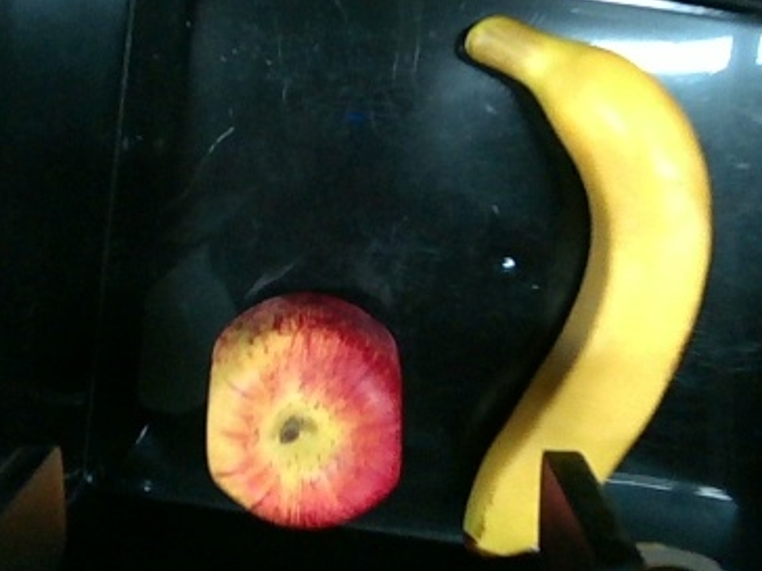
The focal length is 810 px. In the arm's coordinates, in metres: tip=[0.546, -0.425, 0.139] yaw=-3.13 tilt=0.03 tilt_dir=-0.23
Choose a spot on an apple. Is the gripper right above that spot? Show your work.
Apple: pixel (306, 367)
Spot straight below the gripper: (324, 373)
Offset right in the picture ≈ -0.005 m
Offset up in the picture ≈ 0.001 m
Picture right, in the arm's axes = (cos(yaw), sin(yaw)) = (cos(-3.13), sin(-3.13)) = (-1.000, -0.012)
Picture up, in the arm's axes = (-sin(yaw), cos(yaw)) = (0.012, -1.000)
Move = offset right × picture right + offset up × picture up = -0.005 × (-1.000, -0.012) + 0.001 × (0.012, -1.000) = (0.005, -0.001) m
Target = tip + move = (0.546, -0.425) + (0.005, -0.001) = (0.551, -0.426) m
Distance to move = √(0.005² + (-0.001)²) = 0.005 m
Lined up (within 0.02 m)? 0.005 < 0.02, so yes
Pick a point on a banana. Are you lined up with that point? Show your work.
Banana: pixel (589, 400)
Spot straight below the gripper: (324, 373)
Offset right in the picture ≈ 0.086 m
Offset up in the picture ≈ -0.018 m
Picture right, in the arm's axes = (cos(yaw), sin(yaw)) = (cos(-3.13), sin(-3.13)) = (-1.000, -0.012)
Picture up, in the arm's axes = (-sin(yaw), cos(yaw)) = (0.012, -1.000)
Move = offset right × picture right + offset up × picture up = 0.086 × (-1.000, -0.012) + (-0.018) × (0.012, -1.000) = (-0.086, 0.017) m
Target = tip + move = (0.546, -0.425) + (-0.086, 0.017) = (0.460, -0.408) m
Distance to move = √((-0.086)² + 0.017²) = 0.088 m
Lined up (within 0.02 m)? 0.088 ≥ 0.02, so no
